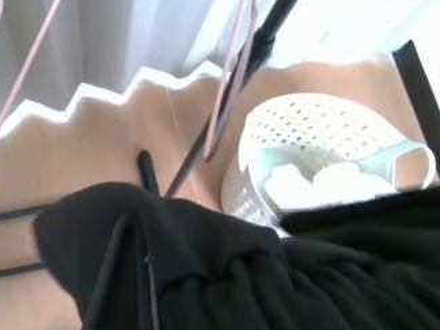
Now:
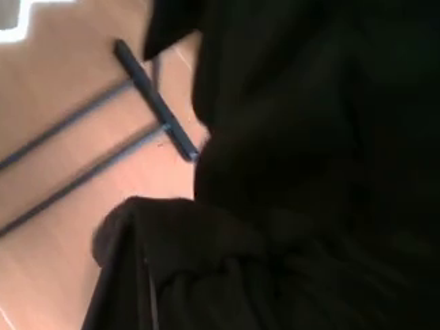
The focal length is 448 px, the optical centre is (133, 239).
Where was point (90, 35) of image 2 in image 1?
[123, 139]
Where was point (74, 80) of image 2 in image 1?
[93, 170]
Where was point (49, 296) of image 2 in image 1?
out of view
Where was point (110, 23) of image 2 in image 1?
[144, 135]
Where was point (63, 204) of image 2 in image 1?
[37, 276]
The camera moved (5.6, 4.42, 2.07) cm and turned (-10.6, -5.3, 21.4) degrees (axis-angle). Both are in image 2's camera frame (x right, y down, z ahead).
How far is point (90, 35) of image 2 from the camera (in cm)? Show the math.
Match in image 1: (123, 139)
Lens distortion: small
Without the rotation = (123, 139) rotated by (10.6, 5.3, -21.4) degrees = (110, 53)
Parallax in x = 110 - 90 = 20 px
Pixels from centre = 110 - 133 = -23 px
Depth = (focal length * move right - pixels from centre * move ahead) / parallax = (448 * 5.6 - (-23) * 2.07) / 20 = (2508.8 - (-47.61)) / 20 = 2556.41 / 20 = 127.8 cm
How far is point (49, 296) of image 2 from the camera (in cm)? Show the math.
Match in image 1: out of view, so can't triangulate
Depth ≈ 123.6 cm
